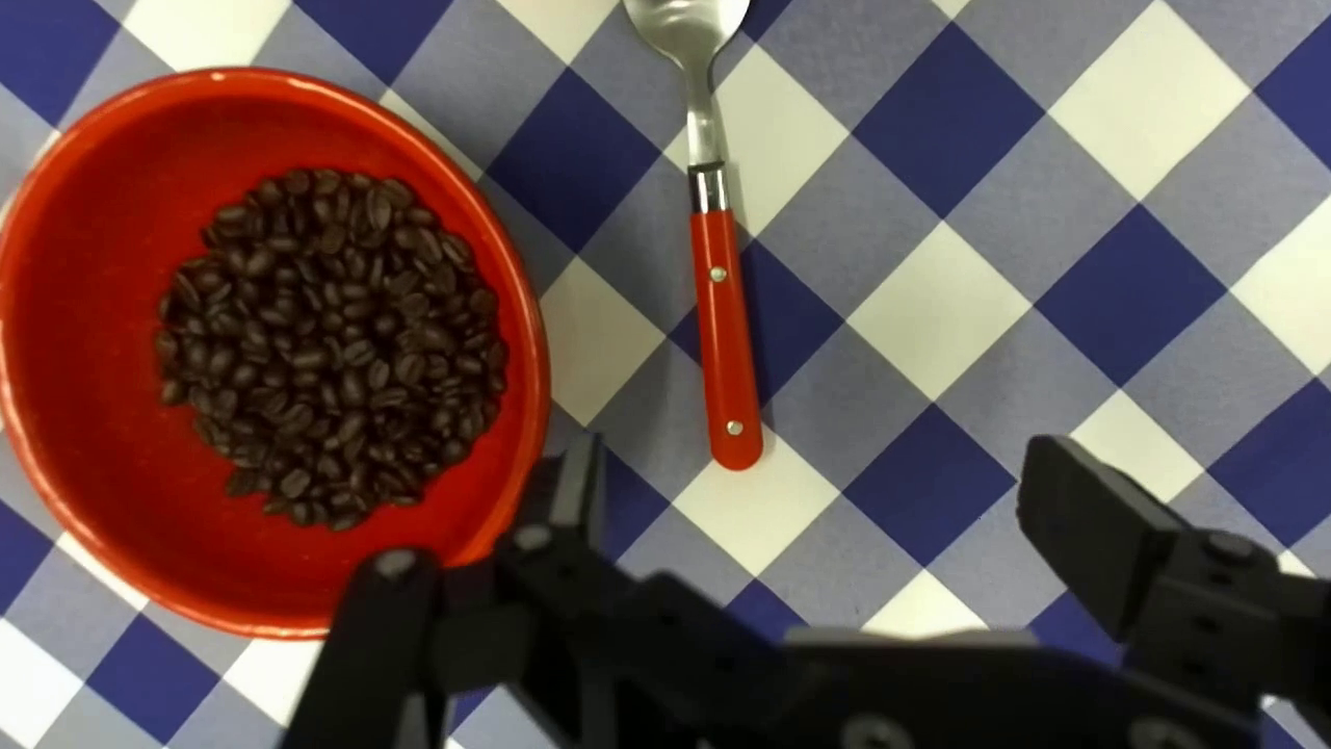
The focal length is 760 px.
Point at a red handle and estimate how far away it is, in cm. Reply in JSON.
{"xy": [723, 320], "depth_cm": 24.2}
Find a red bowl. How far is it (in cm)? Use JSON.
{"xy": [168, 152], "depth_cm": 22.3}
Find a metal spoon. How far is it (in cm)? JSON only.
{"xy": [700, 34], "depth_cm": 23.1}
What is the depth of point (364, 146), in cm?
22.7
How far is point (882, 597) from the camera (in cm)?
27.4
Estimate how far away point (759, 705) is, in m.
0.078
